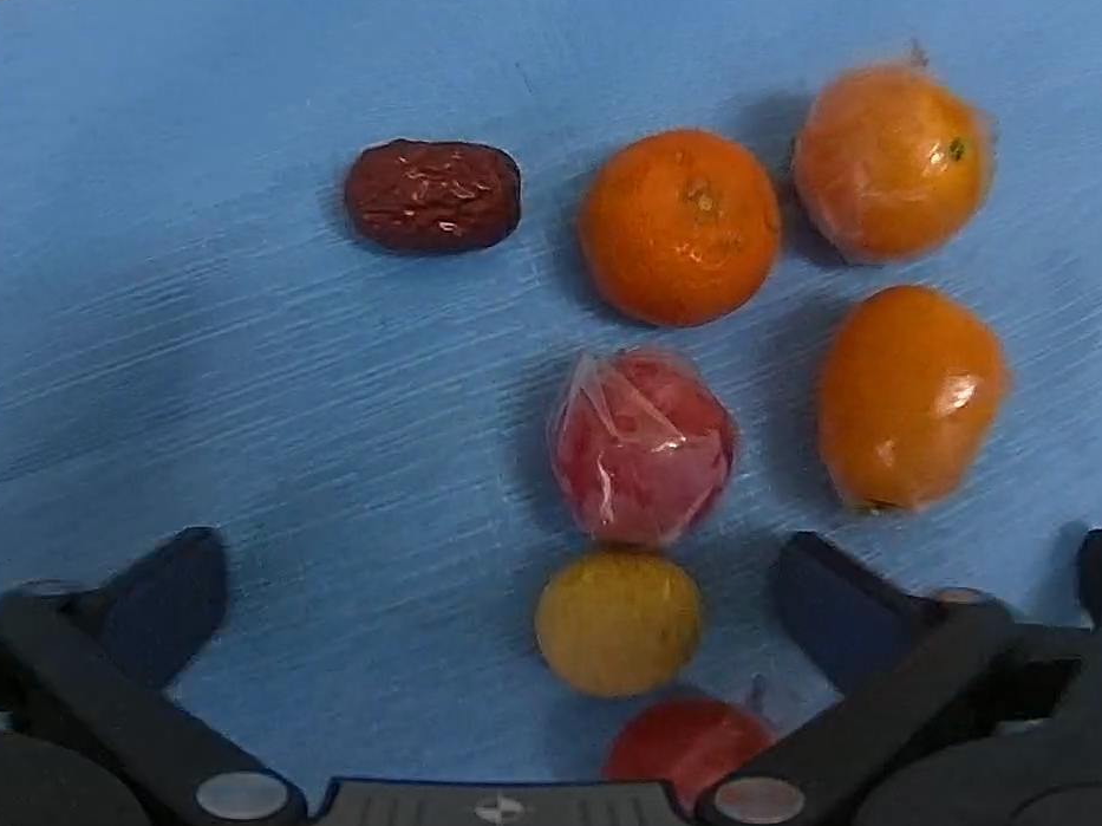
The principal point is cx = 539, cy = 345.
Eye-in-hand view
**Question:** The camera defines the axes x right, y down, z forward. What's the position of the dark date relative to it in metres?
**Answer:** (-0.014, -0.024, 0.160)

